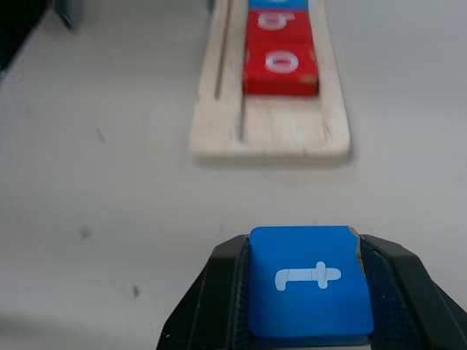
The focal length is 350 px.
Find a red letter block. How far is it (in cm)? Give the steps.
Location: (279, 69)
Endpoints: (245, 68), (317, 70)
Apparent size = √((317 − 245)² + (70 − 68)²) = 72 px
True size ≈ 3.0 cm
Depth = focal length × true size / apparent size = 350 × 3.0 / 72 = 14.6 cm
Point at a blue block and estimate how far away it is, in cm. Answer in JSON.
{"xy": [308, 284], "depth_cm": 8.8}
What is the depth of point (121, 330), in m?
0.093
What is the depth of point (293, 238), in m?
0.096
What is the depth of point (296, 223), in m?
0.113
